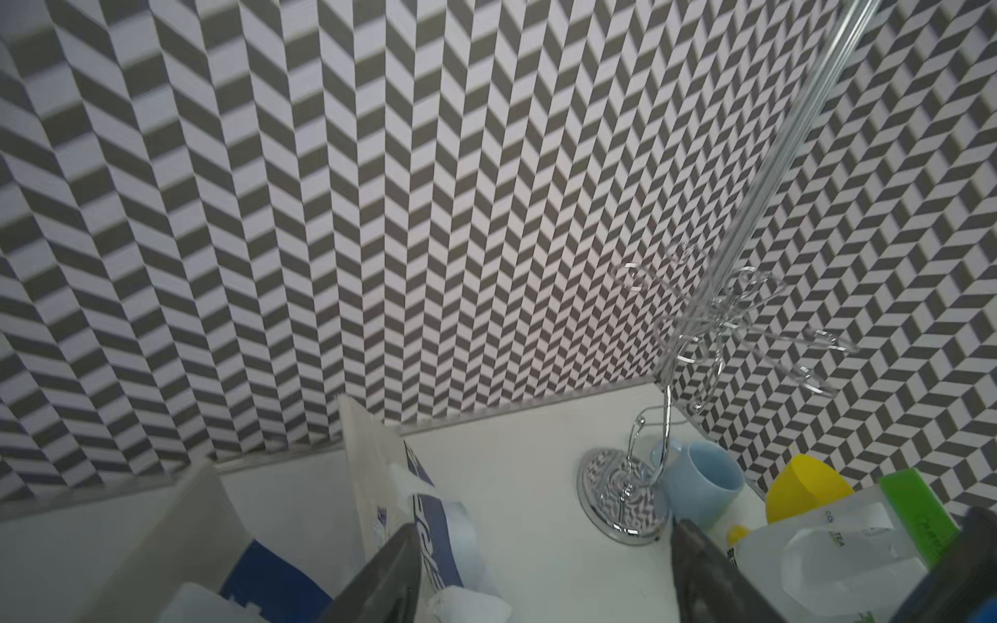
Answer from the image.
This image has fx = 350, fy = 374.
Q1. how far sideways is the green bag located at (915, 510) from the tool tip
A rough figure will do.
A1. Right by 35 cm.

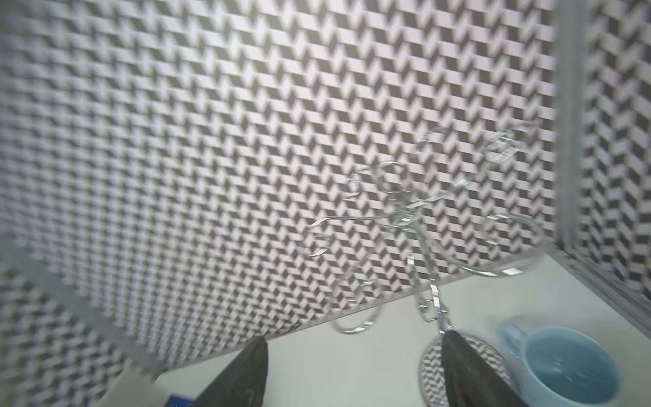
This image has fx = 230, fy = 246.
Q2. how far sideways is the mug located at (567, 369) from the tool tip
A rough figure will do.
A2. Right by 30 cm.

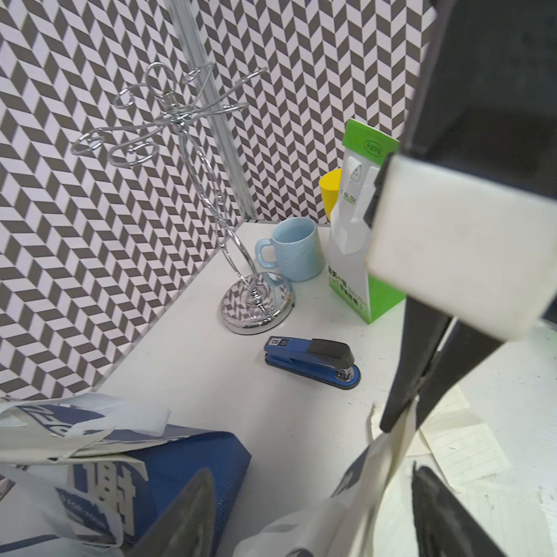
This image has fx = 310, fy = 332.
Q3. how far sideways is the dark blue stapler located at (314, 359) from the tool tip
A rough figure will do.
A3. Right by 2 cm.

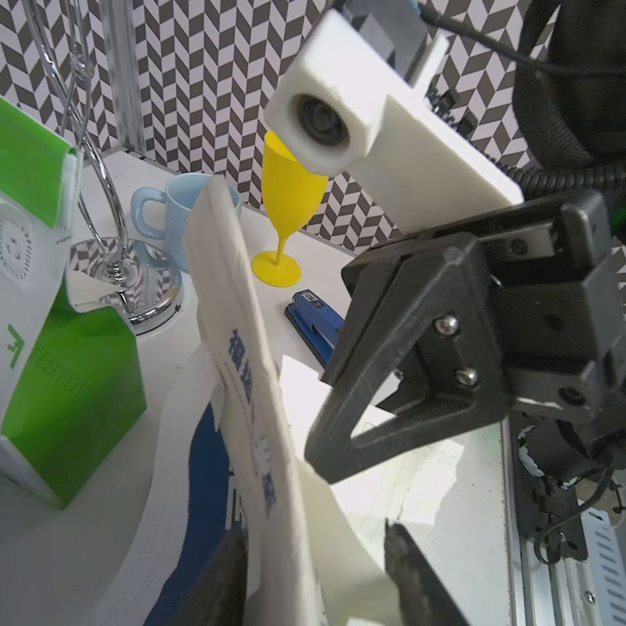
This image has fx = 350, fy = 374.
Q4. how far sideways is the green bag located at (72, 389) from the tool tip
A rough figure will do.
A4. Left by 15 cm.

